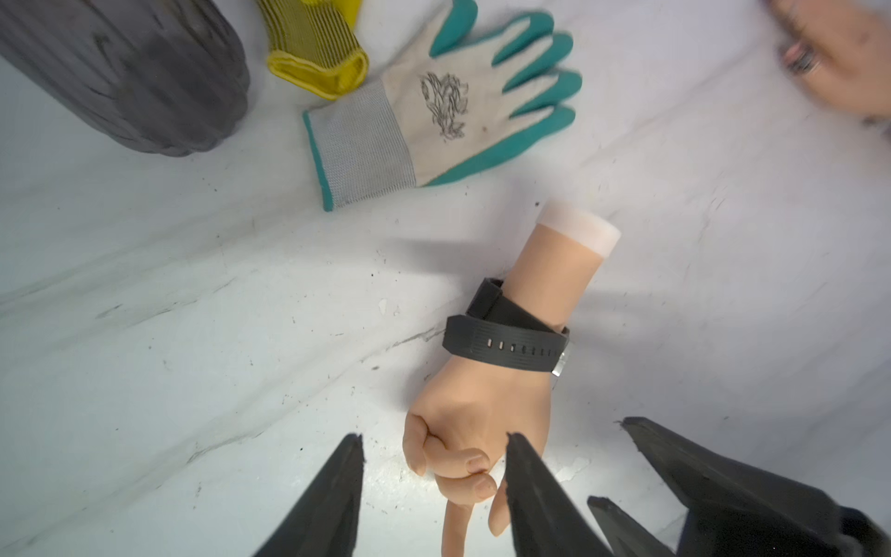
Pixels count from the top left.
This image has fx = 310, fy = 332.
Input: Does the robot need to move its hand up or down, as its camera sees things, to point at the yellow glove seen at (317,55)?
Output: up
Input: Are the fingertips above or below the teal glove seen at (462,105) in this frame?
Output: below
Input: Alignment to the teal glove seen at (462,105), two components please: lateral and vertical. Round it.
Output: 2 cm right, then 9 cm up
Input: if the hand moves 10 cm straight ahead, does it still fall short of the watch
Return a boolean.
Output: false
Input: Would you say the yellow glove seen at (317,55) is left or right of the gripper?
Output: left
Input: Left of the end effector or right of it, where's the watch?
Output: right
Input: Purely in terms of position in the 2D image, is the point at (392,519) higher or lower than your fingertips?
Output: lower
